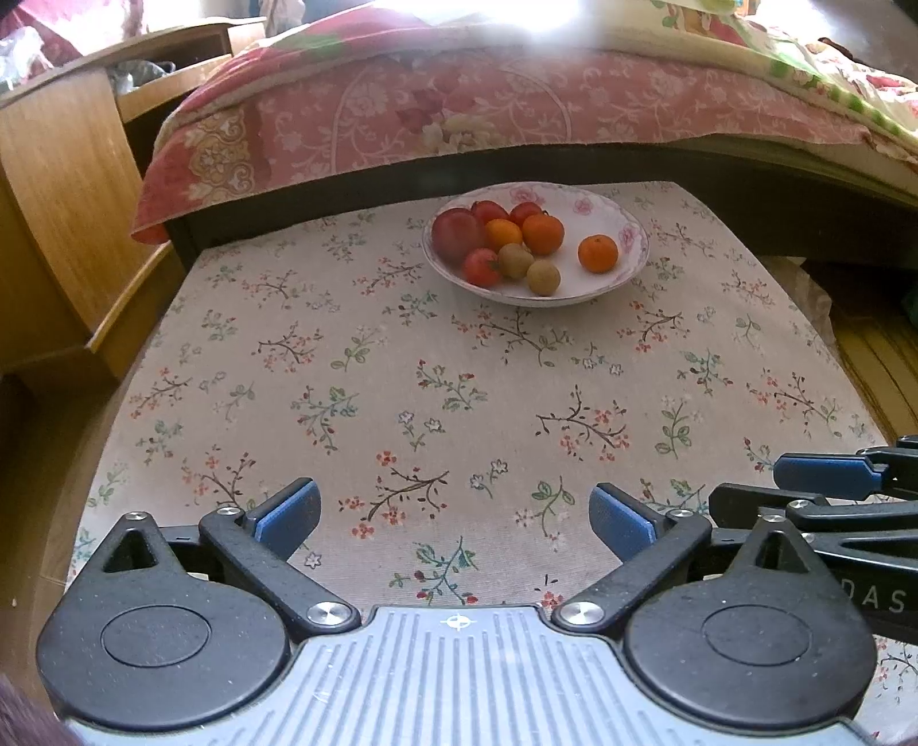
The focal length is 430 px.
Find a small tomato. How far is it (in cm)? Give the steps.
Location: (482, 267)
Edges: (462, 273), (498, 265)
Size in the image = sqrt((498 - 462)^2 + (273 - 265)^2) = 37 px
Real size: about 2.7 cm
Distance from the camera = focal length * real size / size in the image = 430 * 2.7 / 37 = 31.4 cm
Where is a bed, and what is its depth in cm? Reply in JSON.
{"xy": [517, 104], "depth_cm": 36.9}
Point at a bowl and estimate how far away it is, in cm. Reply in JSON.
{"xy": [623, 230], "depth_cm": 33.3}
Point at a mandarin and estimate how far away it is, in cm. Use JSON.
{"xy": [598, 254], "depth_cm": 31.1}
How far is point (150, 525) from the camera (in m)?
0.078
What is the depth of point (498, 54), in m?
0.343
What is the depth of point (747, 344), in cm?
27.2
